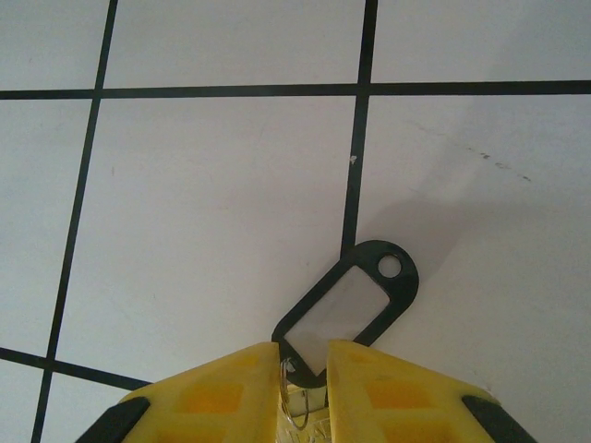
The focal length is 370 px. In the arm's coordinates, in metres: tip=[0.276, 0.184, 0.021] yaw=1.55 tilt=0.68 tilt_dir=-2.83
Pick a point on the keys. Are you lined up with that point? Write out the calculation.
Keys: at (347, 309)
Spot straight below the gripper: (312, 353)
Error right in the image ~ 0.010 m
Error up in the image ~ 0.012 m
Image right, in the arm's axes = (cos(yaw), sin(yaw)) = (cos(1.55), sin(1.55)) = (0.021, 1.000)
Image up, in the arm's axes = (-sin(yaw), cos(yaw)) = (-1.000, 0.021)
Move = error right * image right + error up * image up = 0.010 * (0.021, 1.000) + 0.012 * (-1.000, 0.021) = (-0.012, 0.010) m
Goal = tip + move = (0.276, 0.184) + (-0.012, 0.010) = (0.264, 0.194) m
Distance to move = sqrt((-0.012)**2 + 0.010**2) = 0.016 m
Lined up (within 0.02 m)? 0.016 < 0.02, so yes
